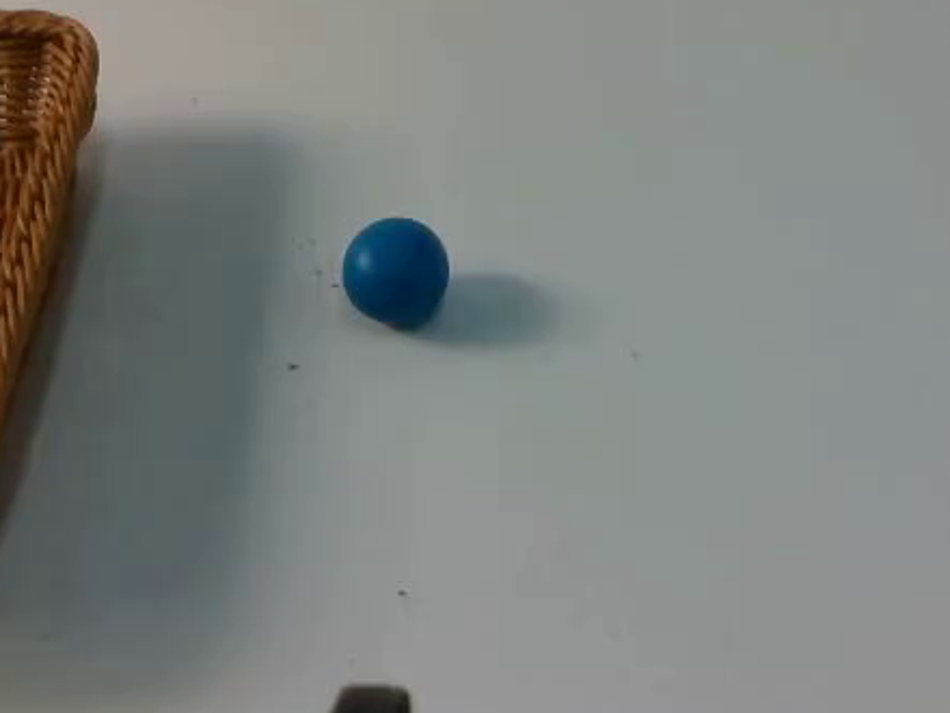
[INFO] the ball width across: 4.2 centimeters
